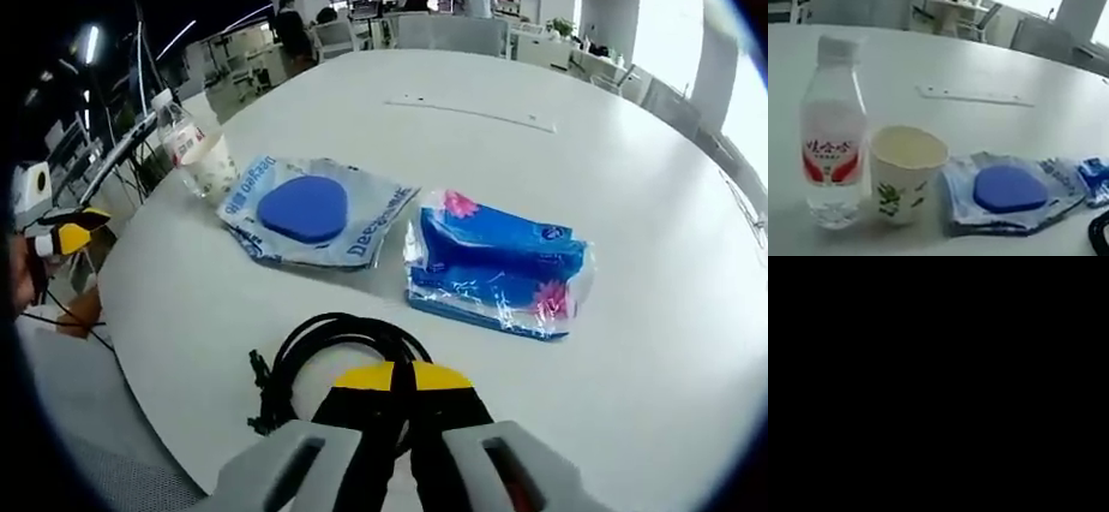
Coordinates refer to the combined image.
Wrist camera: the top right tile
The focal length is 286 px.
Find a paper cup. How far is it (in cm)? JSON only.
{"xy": [905, 175], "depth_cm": 23.5}
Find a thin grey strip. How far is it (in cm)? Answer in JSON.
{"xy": [970, 98], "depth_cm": 59.9}
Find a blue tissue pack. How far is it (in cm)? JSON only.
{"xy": [1098, 175], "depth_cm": 43.9}
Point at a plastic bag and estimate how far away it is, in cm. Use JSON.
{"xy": [1065, 185], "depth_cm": 39.5}
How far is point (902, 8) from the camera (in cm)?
104.5
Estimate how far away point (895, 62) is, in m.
0.663
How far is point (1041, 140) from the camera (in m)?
0.538
